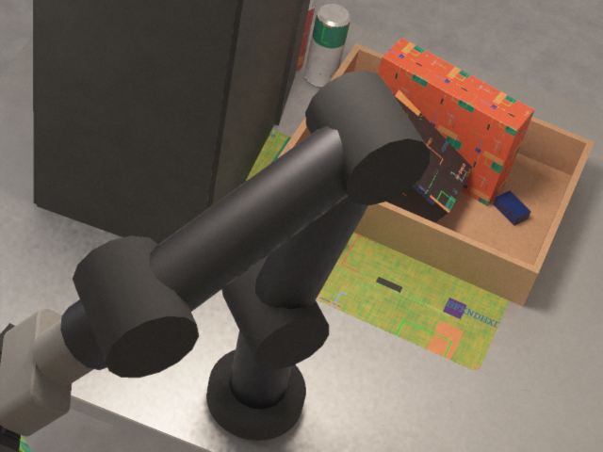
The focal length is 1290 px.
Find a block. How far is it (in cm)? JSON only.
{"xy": [512, 207], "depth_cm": 191.8}
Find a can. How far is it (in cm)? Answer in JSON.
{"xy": [327, 43], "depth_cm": 198.7}
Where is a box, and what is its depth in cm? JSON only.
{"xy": [461, 114], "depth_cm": 185.8}
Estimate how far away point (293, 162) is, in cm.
128.3
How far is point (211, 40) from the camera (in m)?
1.49
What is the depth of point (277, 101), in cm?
193.5
